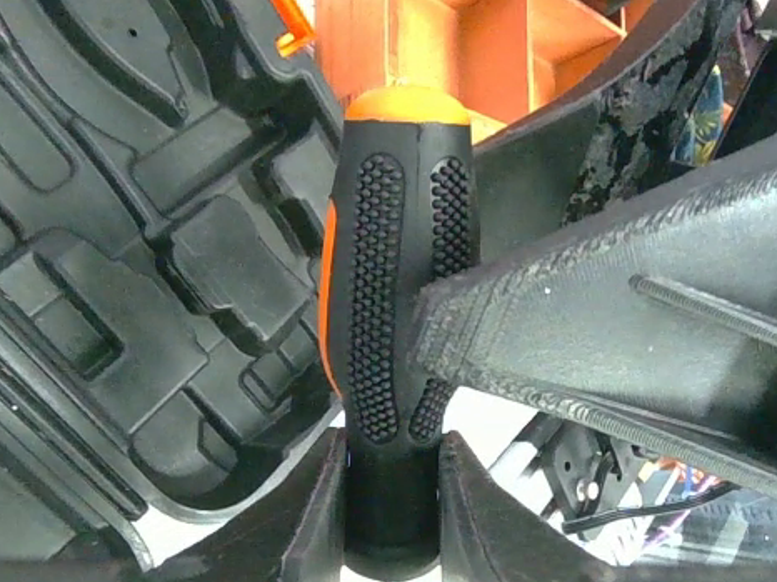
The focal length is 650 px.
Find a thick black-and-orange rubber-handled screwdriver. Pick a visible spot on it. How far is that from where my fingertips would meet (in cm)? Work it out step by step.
Where the fingertips would meet: at (390, 443), depth ≈ 14.9 cm
Thick black-and-orange rubber-handled screwdriver: at (401, 227), depth ≈ 10.8 cm
Ahead = object depth − fingertip depth = 10.8 − 14.9 = -4.1 cm
Right of the fingertips ≈ 0.3 cm
Down from the fingertips ≈ -4.1 cm
Total distance = √(ahead² + right² + down²) = √((-4.1)² + 0.3² + (-4.1)²) = 5.8 cm
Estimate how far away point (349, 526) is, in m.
0.128
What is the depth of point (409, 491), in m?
0.124
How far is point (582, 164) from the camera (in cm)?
15.5
